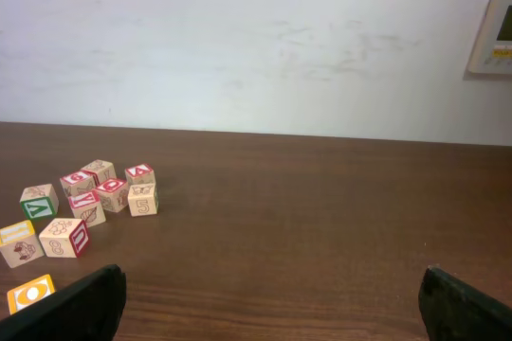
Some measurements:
[request] Is the statement 'the lone yellow block located at <30, 293> is to the left of the gripper, as the camera sees it' true or false?
[reply] true
[request] If the image gets a direction arrow showing which way the gripper must move to reach the red-framed beige block located at <66, 238>, does it point left or right?
[reply] left
